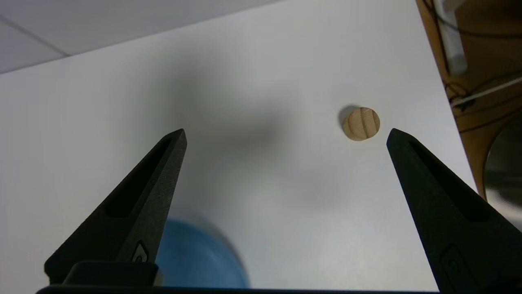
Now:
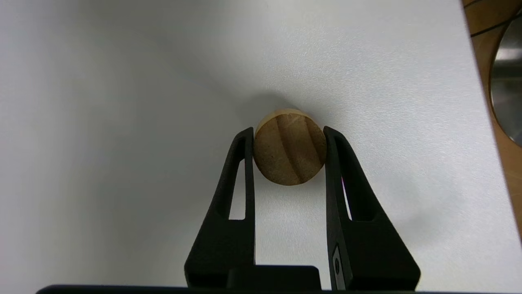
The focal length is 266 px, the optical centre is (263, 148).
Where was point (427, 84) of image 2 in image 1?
[428, 117]
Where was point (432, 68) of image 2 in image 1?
[431, 109]
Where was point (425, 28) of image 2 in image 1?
[427, 90]
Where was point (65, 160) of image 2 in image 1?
[227, 126]
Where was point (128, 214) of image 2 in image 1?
[253, 163]
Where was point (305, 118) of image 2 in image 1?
[372, 111]
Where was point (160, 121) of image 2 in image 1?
[286, 114]
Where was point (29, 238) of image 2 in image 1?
[190, 169]
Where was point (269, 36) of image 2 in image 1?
[349, 82]
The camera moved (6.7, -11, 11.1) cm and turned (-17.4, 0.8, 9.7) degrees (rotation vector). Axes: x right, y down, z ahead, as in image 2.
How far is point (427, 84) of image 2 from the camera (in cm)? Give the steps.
In image 1: (428, 117)
Lens distortion: small
Without the rotation = (428, 117) rotated by (17.4, -0.8, -9.7) degrees = (424, -1)
Disparity in y = -1 − 84 = -85 px
Pixels from centre = -1 − 148 = -149 px
Depth = (focal length × move down − pixels from centre × move ahead) ÷ disparity = (266 × (-11) − (-149) × 11.1) ÷ (-85) = (-2926 − (-1653.9)) ÷ (-85) = -1272.1 ÷ (-85) = 15.0 cm
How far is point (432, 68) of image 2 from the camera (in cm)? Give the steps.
In image 1: (431, 109)
Lens distortion: small
Without the rotation = (431, 109) rotated by (17.4, -0.8, -9.7) degrees = (428, -11)
Disparity in y = -11 − 68 = -79 px
Pixels from centre = -11 − 148 = -159 px
Depth = (focal length × move down − pixels from centre × move ahead) ÷ disparity = (266 × (-11) − (-159) × 11.1) ÷ (-79) = (-2926 − (-1764.9)) ÷ (-79) = -1161.1 ÷ (-79) = 14.7 cm
